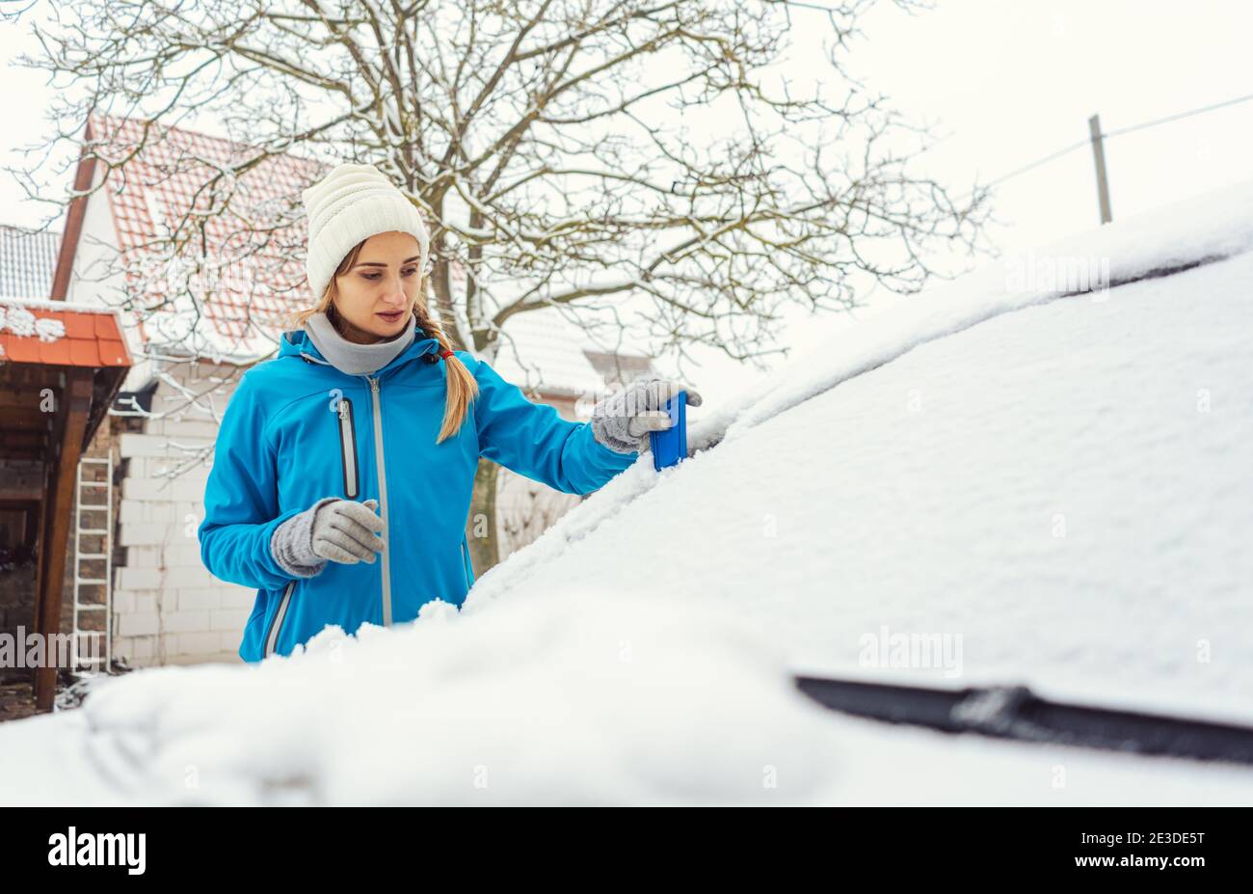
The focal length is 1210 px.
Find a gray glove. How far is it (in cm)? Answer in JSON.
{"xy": [637, 413], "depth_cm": 201.1}
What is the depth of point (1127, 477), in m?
1.26
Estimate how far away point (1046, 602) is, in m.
1.21
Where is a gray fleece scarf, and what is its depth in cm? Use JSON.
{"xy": [356, 351], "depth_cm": 225.0}
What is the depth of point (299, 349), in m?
2.34
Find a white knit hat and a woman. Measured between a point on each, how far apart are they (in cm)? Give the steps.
White knit hat: at (355, 218), depth ≈ 236.4 cm
Woman: at (379, 435), depth ≈ 224.2 cm
Gap in the image plane ≈ 43.0 cm
Depth gap = 236.4 - 224.2 = 12.2 cm
Total distance = √(gap in the image plane² + depth gap²) = √(43.0² + 12.2²) = 44.7 cm
